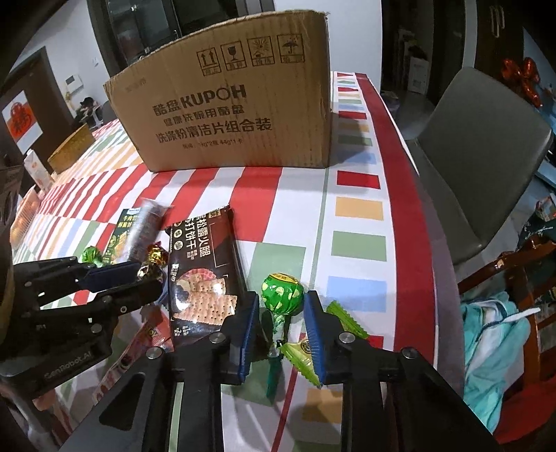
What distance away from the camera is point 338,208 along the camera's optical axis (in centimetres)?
17.0

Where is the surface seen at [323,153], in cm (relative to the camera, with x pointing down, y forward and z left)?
(-7.9, 18.3, -3.9)

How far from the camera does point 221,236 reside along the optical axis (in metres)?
0.153

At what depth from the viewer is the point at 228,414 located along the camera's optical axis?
0.096 meters

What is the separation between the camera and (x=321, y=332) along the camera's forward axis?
8.4 centimetres

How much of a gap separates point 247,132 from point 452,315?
8.76 inches

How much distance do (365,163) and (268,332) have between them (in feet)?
0.597

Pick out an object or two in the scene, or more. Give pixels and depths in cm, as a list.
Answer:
- dark cracker packet (202,264): 14.0 cm
- tabletop (358,209): 16.8 cm
- green lollipop (282,290): 11.5 cm

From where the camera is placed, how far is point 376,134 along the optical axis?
0.229 meters

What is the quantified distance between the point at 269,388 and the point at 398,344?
83mm

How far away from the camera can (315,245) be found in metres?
0.155

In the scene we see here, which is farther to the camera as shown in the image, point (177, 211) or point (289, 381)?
point (177, 211)

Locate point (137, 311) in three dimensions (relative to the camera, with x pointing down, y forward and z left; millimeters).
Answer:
(59, 141, 119)

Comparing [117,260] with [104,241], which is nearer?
[117,260]

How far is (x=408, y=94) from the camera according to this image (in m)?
2.111

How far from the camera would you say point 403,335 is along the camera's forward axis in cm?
11.0

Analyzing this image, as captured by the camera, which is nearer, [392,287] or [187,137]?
[392,287]

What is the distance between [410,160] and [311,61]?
15.4 cm
